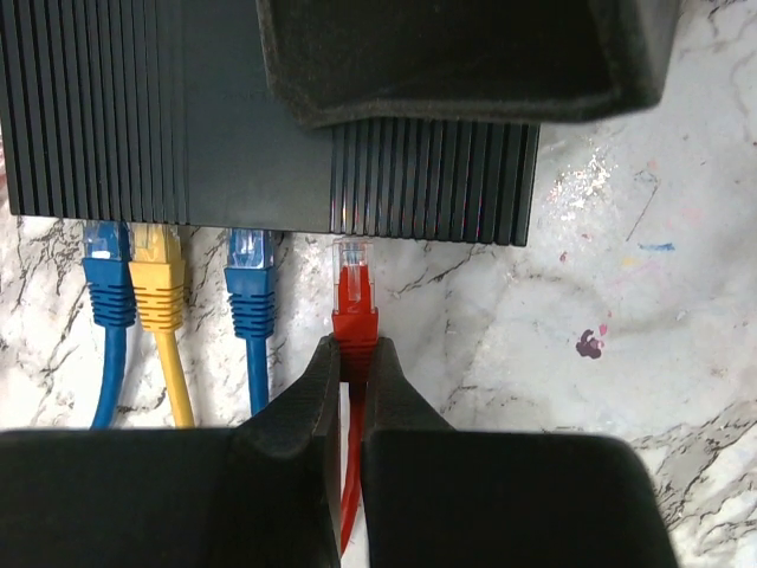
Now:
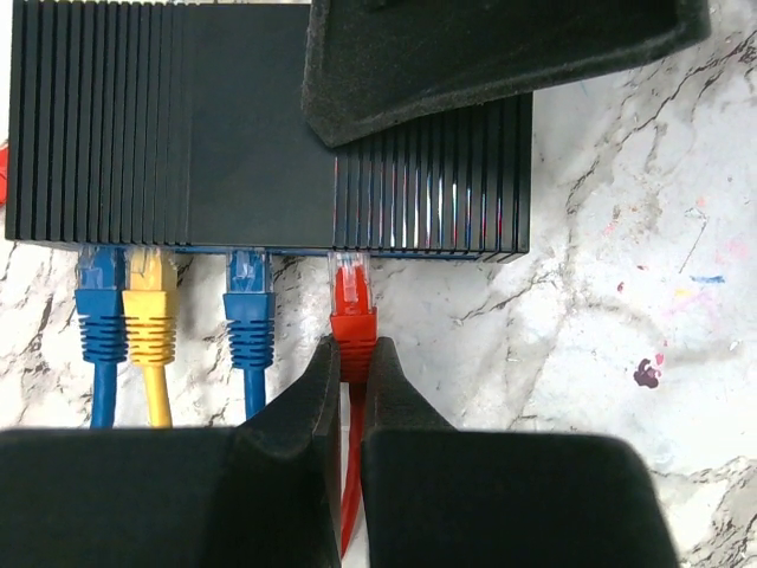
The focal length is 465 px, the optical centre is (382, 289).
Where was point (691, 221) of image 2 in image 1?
[641, 185]
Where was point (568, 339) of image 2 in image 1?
[508, 310]
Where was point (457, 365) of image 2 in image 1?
[396, 337]
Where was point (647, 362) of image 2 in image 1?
[590, 333]
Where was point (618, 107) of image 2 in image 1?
hidden
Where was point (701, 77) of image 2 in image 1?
hidden
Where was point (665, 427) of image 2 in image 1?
[607, 397]
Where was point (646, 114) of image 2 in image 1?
hidden
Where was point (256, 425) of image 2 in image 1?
on the gripper
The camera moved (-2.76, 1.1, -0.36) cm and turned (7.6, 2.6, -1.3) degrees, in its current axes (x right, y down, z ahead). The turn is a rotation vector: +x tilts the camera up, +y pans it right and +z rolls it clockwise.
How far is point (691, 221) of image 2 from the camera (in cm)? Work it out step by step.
In image 1: (641, 185)
Lens distortion: small
Without the rotation = (641, 185) rotated by (-7.6, -2.6, 1.3) degrees = (611, 255)
Shift in x = 611 - 691 = -80 px
Pixels from centre = 611 - 382 = 229 px
Depth = (focal length * move right - pixels from centre * move ahead) / shift = (465 * (-2.76) - 229 * (-0.36)) / (-80) = (-1283.4 - (-82.44)) / (-80) = -1200.96 / (-80) = 15.0 cm
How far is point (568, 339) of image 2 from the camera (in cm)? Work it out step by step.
In image 1: (508, 310)
Lens distortion: small
Without the rotation = (508, 310) rotated by (-7.6, -2.6, 1.3) degrees = (486, 375)
Shift in x = 486 - 568 = -82 px
Pixels from centre = 486 - 382 = 104 px
Depth = (focal length * move right - pixels from centre * move ahead) / shift = (465 * (-2.76) - 104 * (-0.36)) / (-82) = (-1283.4 - (-37.44)) / (-82) = -1245.96 / (-82) = 15.2 cm
